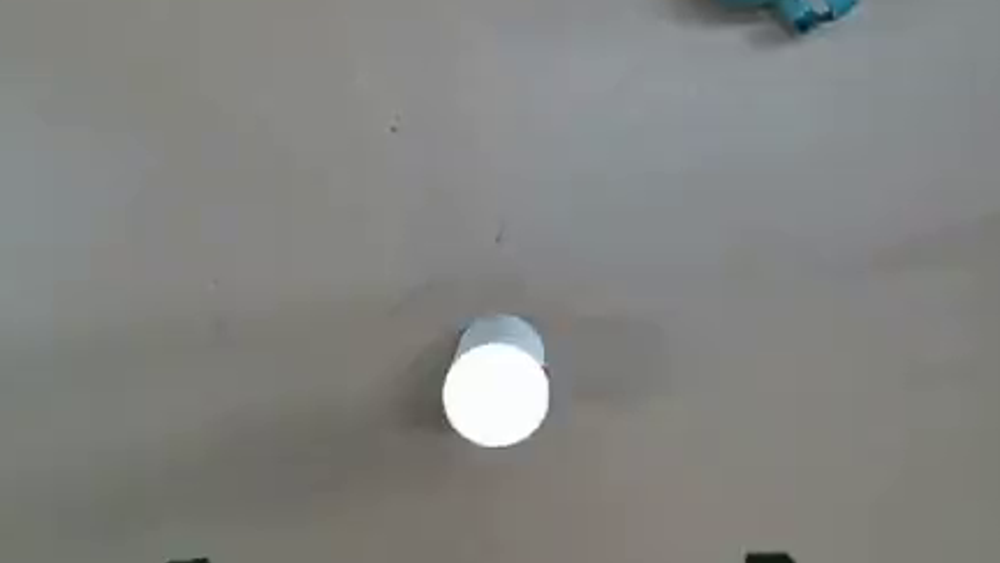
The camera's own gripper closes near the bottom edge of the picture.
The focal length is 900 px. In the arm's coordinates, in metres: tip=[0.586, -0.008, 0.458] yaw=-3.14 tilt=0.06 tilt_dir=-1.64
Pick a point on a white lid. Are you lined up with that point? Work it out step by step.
White lid: pixel (496, 392)
Going straight down, the gripper lands at: (524, 293)
Gap right in the image ≈ -0.013 m
Gap up in the image ≈ -0.041 m
Image right, in the arm's axes = (cos(yaw), sin(yaw)) = (cos(-3.14), sin(-3.14)) = (-1.000, -0.002)
Image up, in the arm's axes = (-sin(yaw), cos(yaw)) = (0.002, -1.000)
Move = gap right × image right + gap up × image up = -0.013 × (-1.000, -0.002) + (-0.041) × (0.002, -1.000) = (0.013, 0.041) m
Goal = tip + move = (0.586, -0.008) + (0.013, 0.041) = (0.599, 0.033) m
Distance to move = √(0.013² + 0.041²) = 0.043 m
Lined up (within 0.02 m)? 0.043 ≥ 0.02, so no
